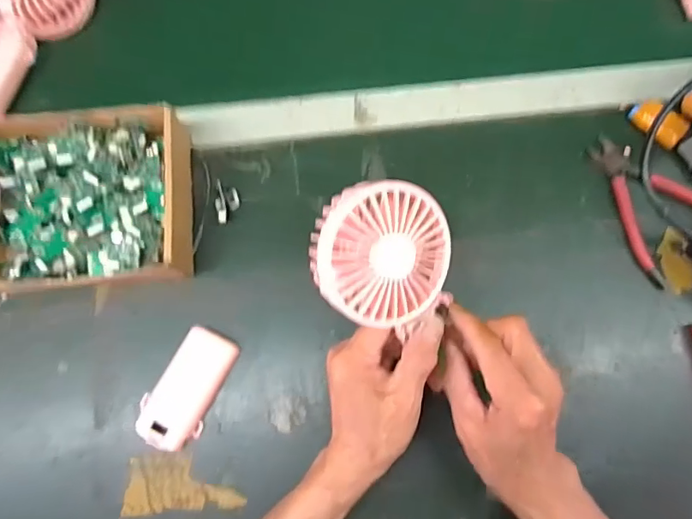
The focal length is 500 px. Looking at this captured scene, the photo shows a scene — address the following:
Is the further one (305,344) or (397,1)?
(397,1)

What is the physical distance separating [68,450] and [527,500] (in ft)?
1.154

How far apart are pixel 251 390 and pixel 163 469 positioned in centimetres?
8.8

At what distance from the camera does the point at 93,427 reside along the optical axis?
417mm

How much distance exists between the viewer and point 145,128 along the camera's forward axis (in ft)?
1.437

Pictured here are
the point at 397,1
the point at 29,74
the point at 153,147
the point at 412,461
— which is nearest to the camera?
the point at 412,461

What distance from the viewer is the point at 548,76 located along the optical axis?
0.467 meters

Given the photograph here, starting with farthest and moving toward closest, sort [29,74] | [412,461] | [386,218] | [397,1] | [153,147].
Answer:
[397,1] > [29,74] > [153,147] > [412,461] > [386,218]

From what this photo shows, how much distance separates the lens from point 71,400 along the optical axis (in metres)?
0.423

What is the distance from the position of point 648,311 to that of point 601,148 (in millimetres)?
159

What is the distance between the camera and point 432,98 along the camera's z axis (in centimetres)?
47.5

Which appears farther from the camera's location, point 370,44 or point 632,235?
point 370,44

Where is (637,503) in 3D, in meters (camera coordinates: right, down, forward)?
(0.241, 0.201, 0.391)

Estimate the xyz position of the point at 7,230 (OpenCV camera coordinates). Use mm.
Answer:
(-275, -24, 430)

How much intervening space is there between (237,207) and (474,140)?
0.224 meters

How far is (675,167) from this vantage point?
0.459m

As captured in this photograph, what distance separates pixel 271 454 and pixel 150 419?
9.9 cm

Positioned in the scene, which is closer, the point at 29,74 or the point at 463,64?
the point at 29,74

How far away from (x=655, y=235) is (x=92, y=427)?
1.691 ft

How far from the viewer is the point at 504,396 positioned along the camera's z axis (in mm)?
307

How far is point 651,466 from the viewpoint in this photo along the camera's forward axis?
40.0 centimetres

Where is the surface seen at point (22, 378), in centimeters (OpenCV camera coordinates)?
(-26.2, 9.7, 42.7)

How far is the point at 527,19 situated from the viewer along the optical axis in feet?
2.369
